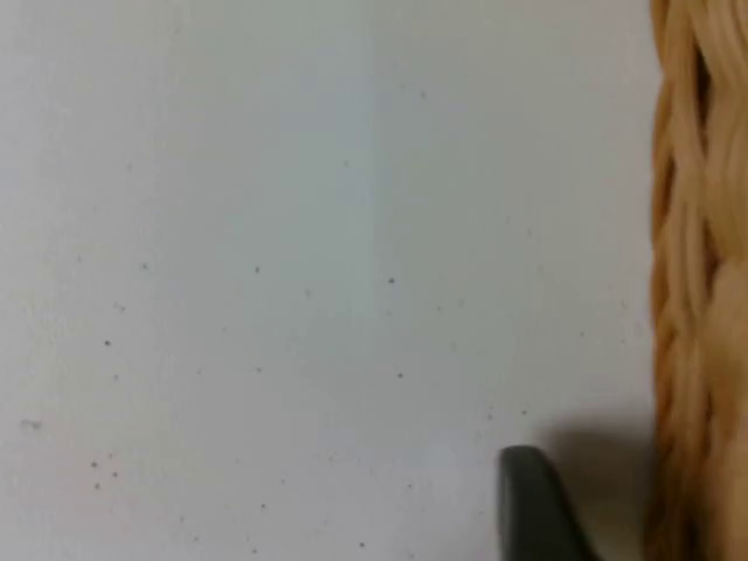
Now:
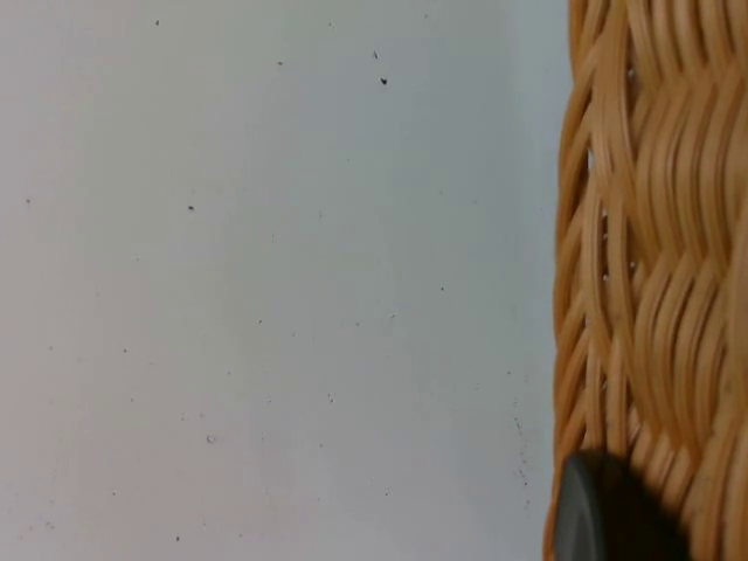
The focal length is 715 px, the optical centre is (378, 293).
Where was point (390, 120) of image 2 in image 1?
out of view
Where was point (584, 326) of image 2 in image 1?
moved
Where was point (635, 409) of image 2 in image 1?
moved
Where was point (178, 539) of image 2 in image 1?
out of view
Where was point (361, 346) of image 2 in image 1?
out of view
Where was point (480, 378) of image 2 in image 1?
out of view
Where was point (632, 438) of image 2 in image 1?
moved
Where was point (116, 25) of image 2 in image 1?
out of view
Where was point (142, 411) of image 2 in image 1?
[443, 389]
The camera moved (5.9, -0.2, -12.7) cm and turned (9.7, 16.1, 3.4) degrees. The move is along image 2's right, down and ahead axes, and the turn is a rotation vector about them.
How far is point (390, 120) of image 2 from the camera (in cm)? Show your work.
Same point in image 1: out of view, so can't triangulate
Depth ≈ 29.5 cm
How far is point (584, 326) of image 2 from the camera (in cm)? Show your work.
Same point in image 1: it moved, so can't triangulate
Depth ≈ 13.3 cm
